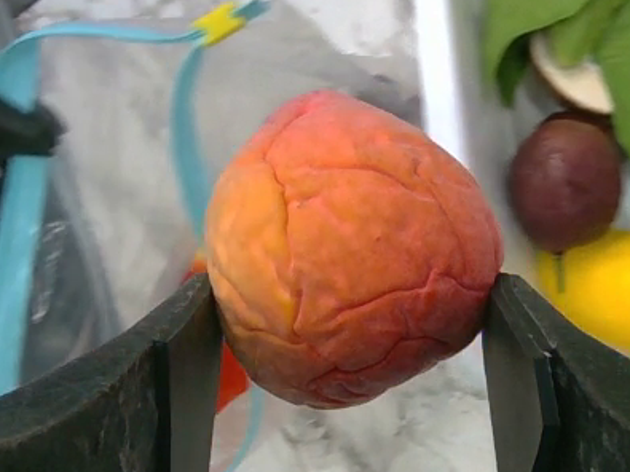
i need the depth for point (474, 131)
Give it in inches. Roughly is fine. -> 12 in
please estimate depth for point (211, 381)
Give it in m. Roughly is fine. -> 0.13 m
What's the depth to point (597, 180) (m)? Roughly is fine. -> 0.30 m
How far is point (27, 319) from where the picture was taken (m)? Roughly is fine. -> 0.28 m
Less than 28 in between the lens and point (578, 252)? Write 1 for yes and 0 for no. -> 1
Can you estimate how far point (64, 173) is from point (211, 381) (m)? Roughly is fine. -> 0.17 m
